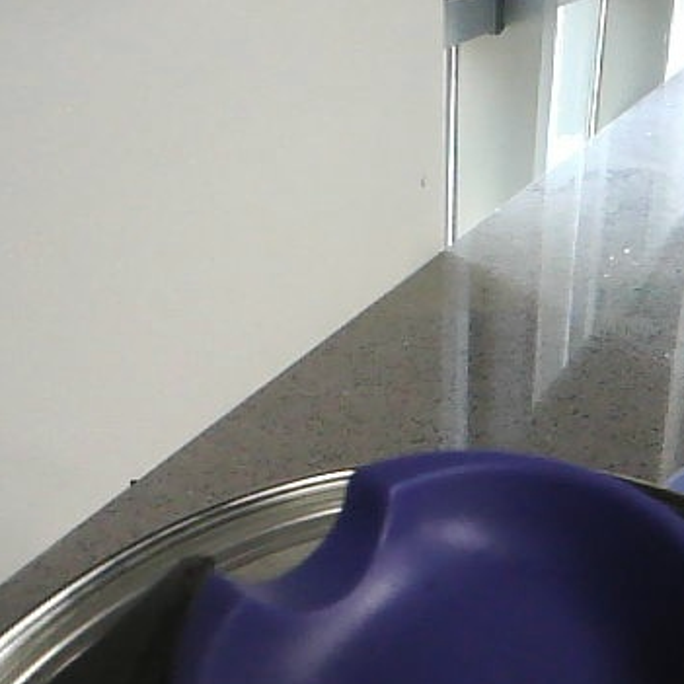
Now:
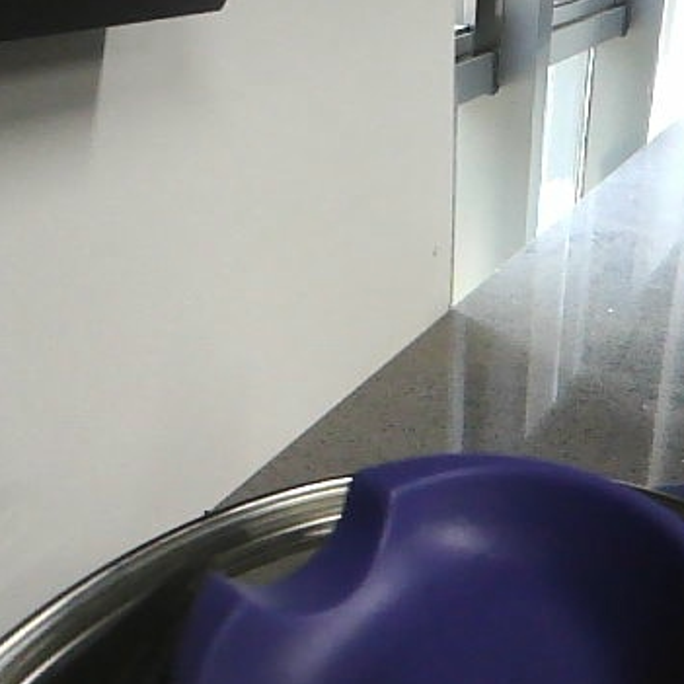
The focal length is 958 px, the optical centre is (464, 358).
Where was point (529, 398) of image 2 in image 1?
[531, 347]
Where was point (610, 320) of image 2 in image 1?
[626, 261]
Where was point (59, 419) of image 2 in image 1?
out of view
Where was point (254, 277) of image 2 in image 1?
[186, 191]
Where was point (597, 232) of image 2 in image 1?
[610, 170]
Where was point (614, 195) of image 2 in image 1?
[630, 132]
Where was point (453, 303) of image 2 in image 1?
[445, 245]
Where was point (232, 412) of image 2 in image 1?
[164, 358]
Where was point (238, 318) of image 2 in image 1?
[167, 241]
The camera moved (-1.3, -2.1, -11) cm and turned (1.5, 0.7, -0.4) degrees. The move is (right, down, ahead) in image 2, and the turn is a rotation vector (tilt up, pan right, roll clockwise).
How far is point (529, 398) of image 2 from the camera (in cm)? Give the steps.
In image 1: (531, 347)
Lens distortion: small
Without the rotation = (531, 347) rotated by (-1.5, -0.7, 0.4) degrees = (519, 373)
Shift in y = 373 - 398 = -25 px
Pixels from centre = 373 - 358 = 15 px
Depth = (focal length × move down - pixels from centre × move ahead) / shift = (958 × (-2.1) - 15 × (-11)) / (-25) = (-2011.8 - (-165)) / (-25) = -1846.8 / (-25) = 73.9 cm
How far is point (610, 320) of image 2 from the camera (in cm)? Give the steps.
In image 1: (626, 261)
Lens distortion: small
Without the rotation = (626, 261) rotated by (-1.5, -0.7, 0.4) degrees = (614, 288)
Shift in y = 288 - 320 = -32 px
Pixels from centre = 288 - 358 = -70 px
Depth = (focal length × move down - pixels from centre × move ahead) / shift = (958 × (-2.1) - (-70) × (-11)) / (-32) = (-2011.8 - 770) / (-32) = -2781.8 / (-32) = 86.9 cm
